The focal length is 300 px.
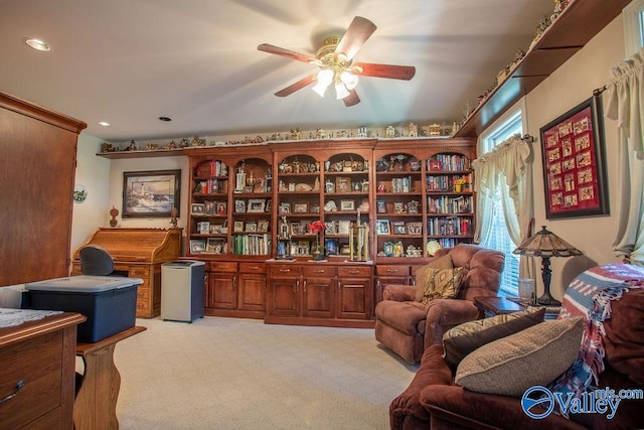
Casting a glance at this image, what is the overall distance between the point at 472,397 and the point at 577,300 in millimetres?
786

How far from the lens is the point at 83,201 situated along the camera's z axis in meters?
4.70

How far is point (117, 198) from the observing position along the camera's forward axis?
5.10m

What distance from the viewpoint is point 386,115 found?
13.1 feet

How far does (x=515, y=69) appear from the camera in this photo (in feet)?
7.58

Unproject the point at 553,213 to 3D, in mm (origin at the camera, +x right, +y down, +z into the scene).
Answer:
(1834, -8, 2391)

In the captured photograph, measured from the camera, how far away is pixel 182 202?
4.88 metres

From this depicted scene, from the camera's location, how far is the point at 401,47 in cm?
254

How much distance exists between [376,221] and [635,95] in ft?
9.50

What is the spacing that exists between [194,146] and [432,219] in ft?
12.1

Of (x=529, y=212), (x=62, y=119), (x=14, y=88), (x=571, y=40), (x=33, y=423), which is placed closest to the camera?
(x=33, y=423)

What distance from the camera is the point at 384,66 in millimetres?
2223

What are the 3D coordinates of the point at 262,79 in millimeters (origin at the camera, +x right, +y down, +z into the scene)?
(-599, -1359, 3025)

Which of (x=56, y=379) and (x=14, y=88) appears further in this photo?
(x=14, y=88)

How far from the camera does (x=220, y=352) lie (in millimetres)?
2977

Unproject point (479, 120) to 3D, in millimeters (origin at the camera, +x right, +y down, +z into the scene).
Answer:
(1755, -1054, 3369)

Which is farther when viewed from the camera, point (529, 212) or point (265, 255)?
point (265, 255)

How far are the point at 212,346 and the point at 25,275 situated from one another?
7.15ft

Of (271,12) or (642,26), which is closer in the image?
(642,26)

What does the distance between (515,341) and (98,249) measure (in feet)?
7.93

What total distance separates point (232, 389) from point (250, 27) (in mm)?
2720

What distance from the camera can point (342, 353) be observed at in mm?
2951

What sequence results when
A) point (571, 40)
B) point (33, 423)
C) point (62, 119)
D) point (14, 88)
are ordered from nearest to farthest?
point (33, 423) < point (62, 119) < point (571, 40) < point (14, 88)
